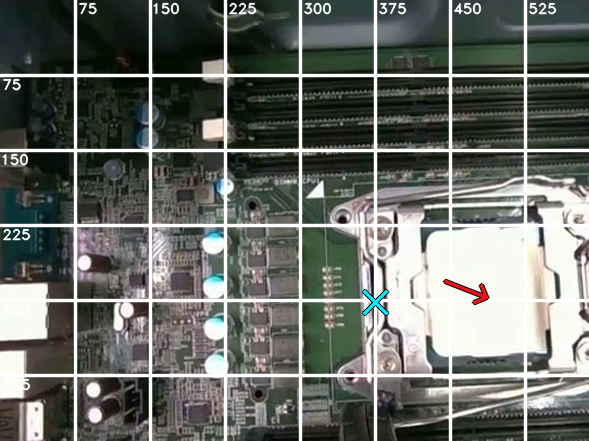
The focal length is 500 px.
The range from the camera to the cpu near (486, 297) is 170 mm.
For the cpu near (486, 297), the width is 41 mm.
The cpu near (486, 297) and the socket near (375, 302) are 38 mm apart.
